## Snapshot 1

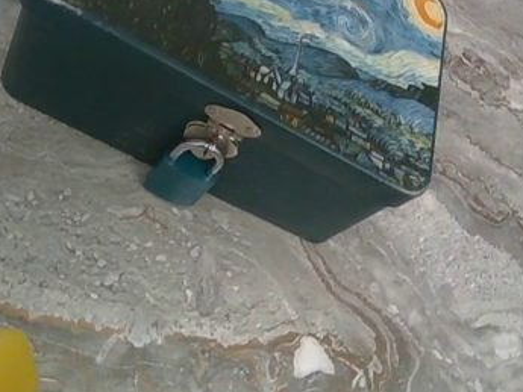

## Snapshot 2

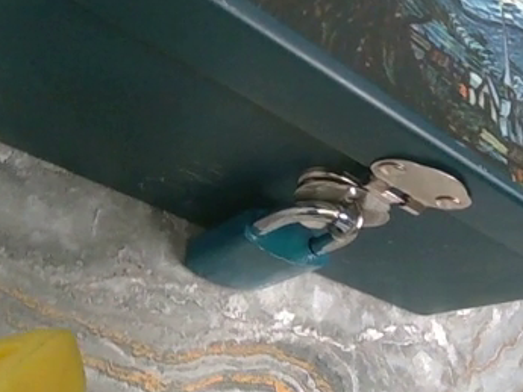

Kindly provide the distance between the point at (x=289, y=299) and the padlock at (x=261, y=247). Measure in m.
0.038 metres
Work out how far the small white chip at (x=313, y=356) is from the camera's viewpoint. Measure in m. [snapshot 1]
0.278 metres
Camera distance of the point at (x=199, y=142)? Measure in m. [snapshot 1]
0.240 metres
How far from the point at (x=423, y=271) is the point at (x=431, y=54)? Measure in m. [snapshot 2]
0.075 metres
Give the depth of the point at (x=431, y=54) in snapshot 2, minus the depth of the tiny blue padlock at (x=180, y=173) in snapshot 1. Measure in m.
-0.151 metres
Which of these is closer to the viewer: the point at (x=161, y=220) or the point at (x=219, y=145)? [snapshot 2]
the point at (x=219, y=145)
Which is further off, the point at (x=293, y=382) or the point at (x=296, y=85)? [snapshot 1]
the point at (x=293, y=382)
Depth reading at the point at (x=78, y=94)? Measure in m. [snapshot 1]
0.239 metres
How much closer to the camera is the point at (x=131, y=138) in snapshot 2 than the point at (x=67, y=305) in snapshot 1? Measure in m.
0.118 metres
